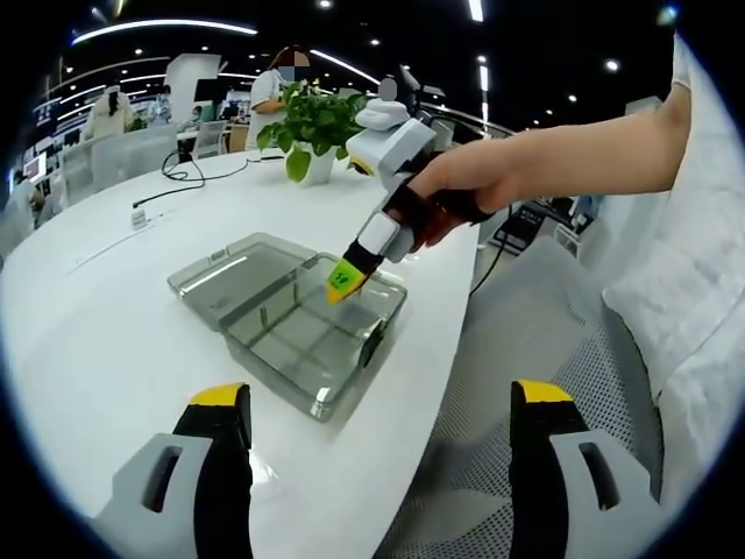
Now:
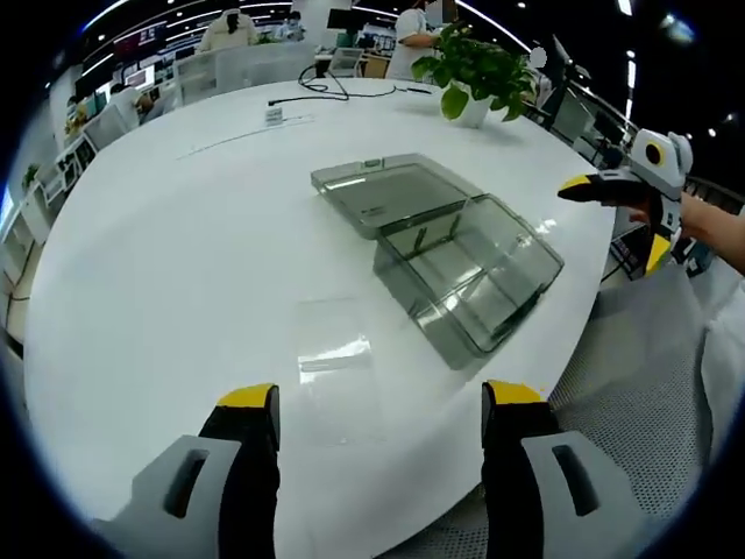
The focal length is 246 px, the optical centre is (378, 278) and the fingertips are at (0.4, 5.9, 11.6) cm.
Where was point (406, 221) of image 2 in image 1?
[243, 307]
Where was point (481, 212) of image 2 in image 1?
[320, 272]
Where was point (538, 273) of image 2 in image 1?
[383, 309]
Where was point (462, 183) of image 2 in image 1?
[299, 249]
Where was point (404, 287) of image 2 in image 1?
[256, 369]
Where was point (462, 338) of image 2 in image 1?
[309, 398]
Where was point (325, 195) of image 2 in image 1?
[182, 297]
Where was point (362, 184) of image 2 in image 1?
[212, 278]
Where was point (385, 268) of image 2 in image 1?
[238, 356]
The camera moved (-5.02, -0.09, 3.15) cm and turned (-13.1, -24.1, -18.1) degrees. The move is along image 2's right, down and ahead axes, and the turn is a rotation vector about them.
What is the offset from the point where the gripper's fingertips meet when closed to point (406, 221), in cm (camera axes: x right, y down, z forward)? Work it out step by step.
In image 1: (243, 307)
Lens distortion: too large to triangulate
Estimated depth: about 19.8 cm
Right of the camera: about 2.4 cm
Down from the camera: about -4.7 cm
Offset = (right, down, depth) - fingertips = (2.4, -4.7, 19.8) - (0.4, 5.9, 11.6) = (2.0, -10.6, 8.2) cm
If I closed now, would that point be between the fingertips? no
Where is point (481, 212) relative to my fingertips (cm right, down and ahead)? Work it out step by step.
In image 1: (320, 272)
Lens distortion: too large to triangulate
Estimated depth: about 26.0 cm
Right of the camera: about 11.9 cm
Down from the camera: about -7.6 cm
Offset = (right, down, depth) - fingertips = (11.9, -7.6, 26.0) - (0.4, 5.9, 11.6) = (11.5, -13.5, 14.4) cm
If I closed now, would that point be between the fingertips? no
